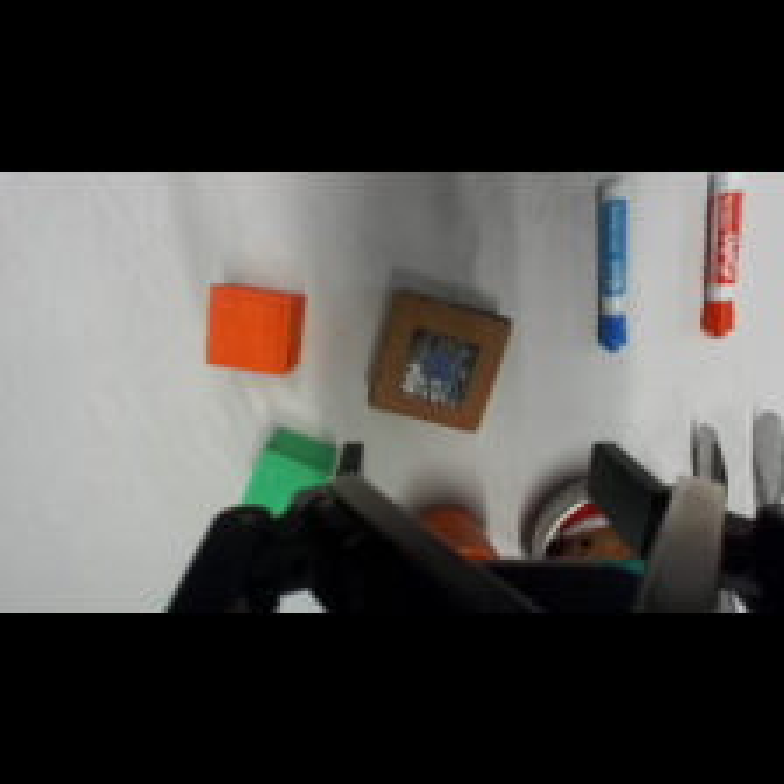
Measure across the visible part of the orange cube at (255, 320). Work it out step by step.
True span ≈ 5.6 cm
Endpoints: (249, 368), (260, 288)
Span in the image = sqrt((260 - 249)^2 + (368 - 288)^2) = 81 px
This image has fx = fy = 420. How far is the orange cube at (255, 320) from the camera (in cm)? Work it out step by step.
Distance = focal length * true span / span in the image = 420 * 5.6 / 81 = 29.0 cm
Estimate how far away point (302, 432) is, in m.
0.369
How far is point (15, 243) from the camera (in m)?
0.328
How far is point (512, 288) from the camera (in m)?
0.342
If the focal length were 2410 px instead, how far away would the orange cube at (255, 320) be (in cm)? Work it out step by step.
Distance = focal length * true span / span in the image = 2410 * 5.6 / 81 = 166.6 cm
